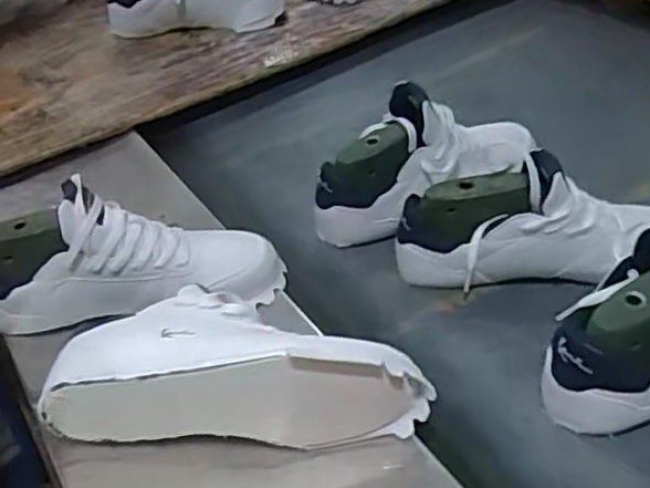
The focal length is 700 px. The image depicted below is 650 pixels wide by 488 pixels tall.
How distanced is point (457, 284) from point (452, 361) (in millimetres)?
74

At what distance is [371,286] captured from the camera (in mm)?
720

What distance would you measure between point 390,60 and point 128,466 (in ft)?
2.280

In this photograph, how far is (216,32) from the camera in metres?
1.027

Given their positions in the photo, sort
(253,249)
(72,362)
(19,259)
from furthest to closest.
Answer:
(253,249) → (19,259) → (72,362)

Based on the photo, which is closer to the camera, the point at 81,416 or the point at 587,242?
the point at 81,416

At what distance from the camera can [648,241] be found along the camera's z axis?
572 mm

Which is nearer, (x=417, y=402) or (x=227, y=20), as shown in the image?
(x=417, y=402)

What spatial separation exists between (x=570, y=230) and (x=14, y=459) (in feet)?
3.532

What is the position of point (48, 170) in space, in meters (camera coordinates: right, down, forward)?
(-0.330, -0.087, 0.798)

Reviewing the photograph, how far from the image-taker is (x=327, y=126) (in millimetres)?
905

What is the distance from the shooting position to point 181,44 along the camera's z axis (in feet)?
3.318

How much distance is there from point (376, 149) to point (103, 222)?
28.9cm

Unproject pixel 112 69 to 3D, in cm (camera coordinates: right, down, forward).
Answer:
(-30.5, -25.1, 96.7)

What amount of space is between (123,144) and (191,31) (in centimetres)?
29.2

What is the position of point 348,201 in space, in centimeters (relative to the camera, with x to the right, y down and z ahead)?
(2.3, -4.3, 71.6)

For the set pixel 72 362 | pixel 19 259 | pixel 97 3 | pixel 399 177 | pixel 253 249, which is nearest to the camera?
pixel 72 362

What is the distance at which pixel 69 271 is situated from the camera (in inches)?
22.35

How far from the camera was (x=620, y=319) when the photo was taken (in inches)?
21.40

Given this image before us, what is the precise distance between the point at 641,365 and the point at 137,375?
36.1 cm

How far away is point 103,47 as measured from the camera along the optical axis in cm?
103.1

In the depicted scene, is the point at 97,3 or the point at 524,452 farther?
the point at 97,3

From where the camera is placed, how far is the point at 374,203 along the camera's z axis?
0.718m
